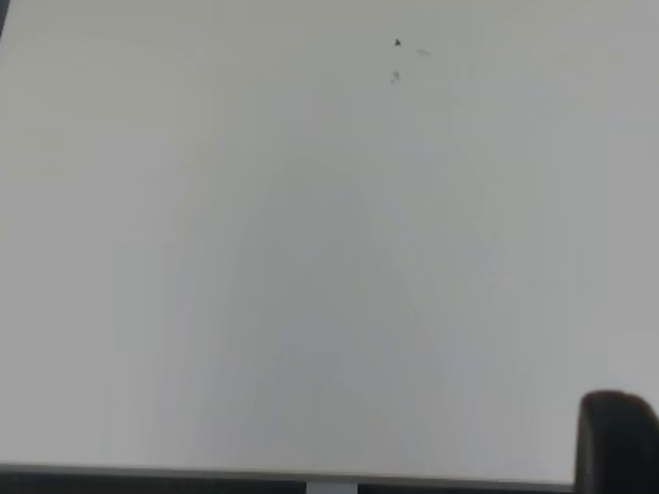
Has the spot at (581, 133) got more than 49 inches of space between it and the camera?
no
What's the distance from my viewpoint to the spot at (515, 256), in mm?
about 508 millimeters
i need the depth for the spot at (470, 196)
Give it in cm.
about 52.3 centimeters
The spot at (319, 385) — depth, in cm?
about 49.1 centimeters
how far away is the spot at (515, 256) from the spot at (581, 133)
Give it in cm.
about 7.8 centimeters
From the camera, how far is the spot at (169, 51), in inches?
about 22.7 inches
